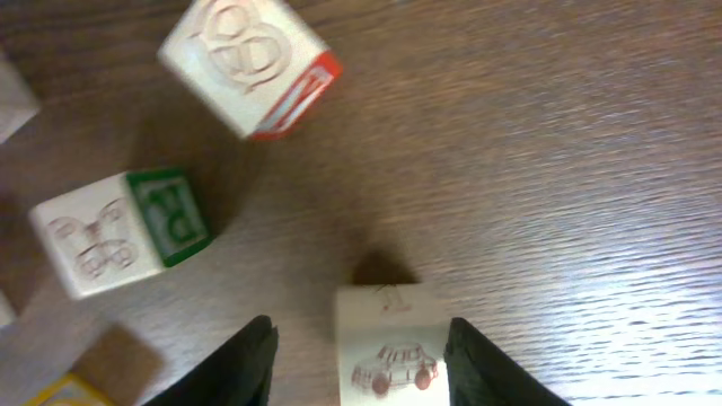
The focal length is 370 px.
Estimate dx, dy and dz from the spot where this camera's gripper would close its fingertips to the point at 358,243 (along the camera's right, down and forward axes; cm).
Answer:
(0.0, -2.0, 3.3)

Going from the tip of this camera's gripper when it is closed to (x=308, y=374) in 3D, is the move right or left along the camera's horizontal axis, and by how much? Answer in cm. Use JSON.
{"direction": "left", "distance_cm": 1.8}

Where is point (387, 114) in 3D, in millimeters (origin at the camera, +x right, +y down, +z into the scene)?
(10, -29, 121)

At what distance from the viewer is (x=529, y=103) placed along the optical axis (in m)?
0.116

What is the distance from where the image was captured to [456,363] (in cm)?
8.5

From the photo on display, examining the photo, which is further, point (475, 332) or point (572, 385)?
point (572, 385)

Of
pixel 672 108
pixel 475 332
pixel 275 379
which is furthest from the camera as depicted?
pixel 275 379

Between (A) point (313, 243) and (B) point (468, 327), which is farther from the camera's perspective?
(A) point (313, 243)

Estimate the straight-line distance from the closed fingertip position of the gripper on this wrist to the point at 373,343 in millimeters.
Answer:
6

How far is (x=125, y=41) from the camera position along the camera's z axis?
126mm

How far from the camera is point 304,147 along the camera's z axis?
0.410 feet

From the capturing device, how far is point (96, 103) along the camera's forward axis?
0.427ft

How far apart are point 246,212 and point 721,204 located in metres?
0.155

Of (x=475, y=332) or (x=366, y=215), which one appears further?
(x=366, y=215)

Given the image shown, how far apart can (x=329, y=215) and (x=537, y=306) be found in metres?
0.077

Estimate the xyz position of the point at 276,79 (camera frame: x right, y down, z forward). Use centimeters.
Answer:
(-2.0, -3.1, 9.2)

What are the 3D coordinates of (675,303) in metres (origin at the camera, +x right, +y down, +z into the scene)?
(0.105, 0.034, 0.120)

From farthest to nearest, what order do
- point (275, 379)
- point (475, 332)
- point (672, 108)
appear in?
point (275, 379) > point (672, 108) > point (475, 332)

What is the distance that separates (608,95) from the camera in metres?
0.113

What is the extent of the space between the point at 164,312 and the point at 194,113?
0.077m

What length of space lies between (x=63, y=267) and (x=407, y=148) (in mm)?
111

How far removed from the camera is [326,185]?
0.414ft

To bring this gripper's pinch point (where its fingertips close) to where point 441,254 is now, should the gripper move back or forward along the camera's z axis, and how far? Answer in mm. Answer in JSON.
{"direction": "forward", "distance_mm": 31}

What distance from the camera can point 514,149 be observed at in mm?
118

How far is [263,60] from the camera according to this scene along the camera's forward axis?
9.1 cm

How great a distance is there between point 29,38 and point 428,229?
0.510 feet

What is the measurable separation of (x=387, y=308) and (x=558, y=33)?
9.9cm
